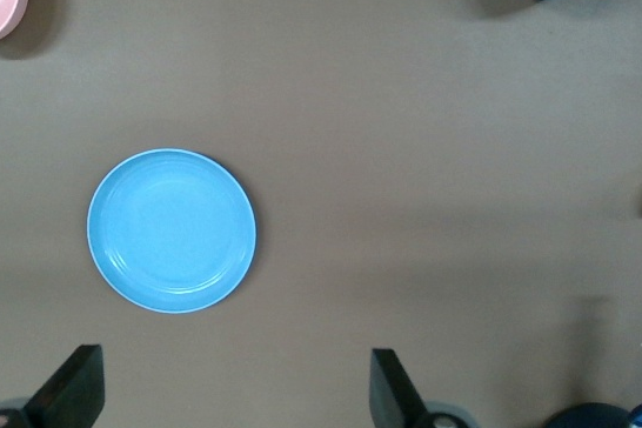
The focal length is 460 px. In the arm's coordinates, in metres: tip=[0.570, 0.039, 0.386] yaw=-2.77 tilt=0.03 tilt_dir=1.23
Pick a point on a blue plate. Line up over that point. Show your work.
Blue plate: pixel (172, 231)
Where the gripper would land: (265, 198)
Error right in the image ~ -0.112 m
Error up in the image ~ -0.038 m
Image right, in the arm's axes = (cos(yaw), sin(yaw)) = (cos(-2.77), sin(-2.77)) = (-0.932, -0.363)
Image up, in the arm's axes = (-sin(yaw), cos(yaw)) = (0.363, -0.932)
Move = error right * image right + error up * image up = -0.112 * (-0.932, -0.363) + (-0.038) * (0.363, -0.932) = (0.091, 0.076) m
New position = tip + move = (0.570, 0.039) + (0.091, 0.076) = (0.661, 0.115) m
Length of the move = sqrt(0.091**2 + 0.076**2) = 0.119 m
Already lined up (within 0.02 m)? 0.119 >= 0.02, so no
